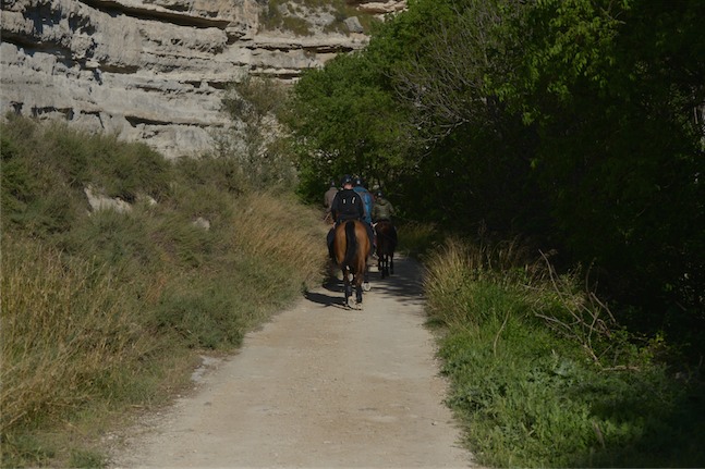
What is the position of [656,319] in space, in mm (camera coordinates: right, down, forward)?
(3831, 1071, 11164)

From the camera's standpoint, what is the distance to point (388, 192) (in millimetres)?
34062

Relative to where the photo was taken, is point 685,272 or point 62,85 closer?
point 685,272

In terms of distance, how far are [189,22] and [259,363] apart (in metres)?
32.0

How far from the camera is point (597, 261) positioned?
41.0 feet

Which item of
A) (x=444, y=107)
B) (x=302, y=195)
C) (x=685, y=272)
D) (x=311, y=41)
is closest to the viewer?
(x=685, y=272)

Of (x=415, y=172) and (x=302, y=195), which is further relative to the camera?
(x=302, y=195)

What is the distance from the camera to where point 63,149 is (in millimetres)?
18250

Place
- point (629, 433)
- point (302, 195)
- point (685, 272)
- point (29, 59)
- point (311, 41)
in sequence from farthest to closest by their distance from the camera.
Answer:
point (311, 41) → point (302, 195) → point (29, 59) → point (685, 272) → point (629, 433)

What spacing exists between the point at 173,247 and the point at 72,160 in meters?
3.61

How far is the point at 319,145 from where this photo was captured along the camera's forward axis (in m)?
37.8

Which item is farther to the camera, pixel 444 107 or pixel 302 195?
pixel 302 195

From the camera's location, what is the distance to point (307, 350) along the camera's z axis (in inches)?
465

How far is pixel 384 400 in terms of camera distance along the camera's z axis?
360 inches

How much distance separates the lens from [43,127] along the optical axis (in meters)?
20.4

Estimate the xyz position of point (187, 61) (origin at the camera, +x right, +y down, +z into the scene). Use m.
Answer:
(-7.29, -7.68, 39.25)

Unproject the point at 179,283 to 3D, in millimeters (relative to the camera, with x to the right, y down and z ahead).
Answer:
(-2701, 764, 13812)

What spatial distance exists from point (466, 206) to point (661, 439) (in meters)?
14.3

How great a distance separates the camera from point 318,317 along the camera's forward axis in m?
14.8

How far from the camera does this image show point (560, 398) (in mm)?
8273

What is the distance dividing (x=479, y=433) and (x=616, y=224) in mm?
4705

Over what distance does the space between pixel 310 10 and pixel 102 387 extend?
46240 mm

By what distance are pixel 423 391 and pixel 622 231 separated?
3.66 meters
